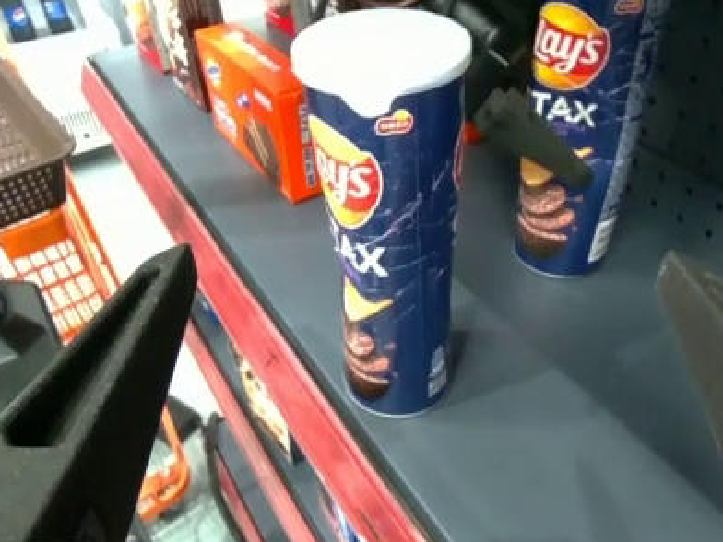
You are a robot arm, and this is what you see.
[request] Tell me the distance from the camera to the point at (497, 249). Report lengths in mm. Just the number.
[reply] 443
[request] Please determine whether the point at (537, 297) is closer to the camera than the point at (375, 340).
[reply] Nope
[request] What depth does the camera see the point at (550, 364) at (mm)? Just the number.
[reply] 358
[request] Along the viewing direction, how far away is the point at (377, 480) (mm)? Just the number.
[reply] 324
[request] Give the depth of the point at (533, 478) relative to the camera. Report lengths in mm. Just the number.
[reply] 308
